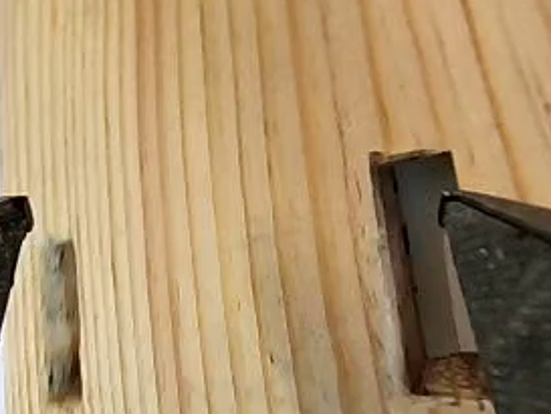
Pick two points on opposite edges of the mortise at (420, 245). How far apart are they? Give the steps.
Real span: about 4.2 cm
Edges: (408, 155), (440, 393)
Span in the image = sqrt((440 - 408)^2 + (393 - 155)^2) = 240 px
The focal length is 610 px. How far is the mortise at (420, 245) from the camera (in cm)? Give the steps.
Depth = focal length * real span / span in the image = 610 * 4.2 / 240 = 10.7 cm
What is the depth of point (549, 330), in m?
0.069
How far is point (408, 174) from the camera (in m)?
0.115
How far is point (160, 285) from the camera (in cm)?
14.5
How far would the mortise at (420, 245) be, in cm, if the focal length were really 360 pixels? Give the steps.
Depth = focal length * real span / span in the image = 360 * 4.2 / 240 = 6.3 cm
